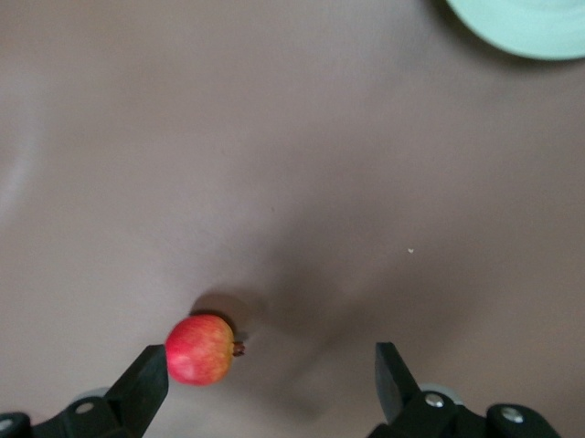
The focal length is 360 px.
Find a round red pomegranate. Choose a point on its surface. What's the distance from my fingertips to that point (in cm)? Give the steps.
Where the fingertips would meet: pixel (271, 349), depth ≈ 16.4 cm
Round red pomegranate: pixel (199, 346), depth ≈ 36.4 cm
Ahead = object depth - fingertip depth = 36.4 - 16.4 = 20.0 cm
Right of the fingertips ≈ -8.7 cm
Down from the fingertips ≈ 7.0 cm
Distance = √(ahead² + right² + down²) = √(20.0² + (-8.7)² + 7.0²) = 22.9 cm
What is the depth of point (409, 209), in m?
0.352
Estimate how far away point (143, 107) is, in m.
0.342
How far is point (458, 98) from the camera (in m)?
0.311
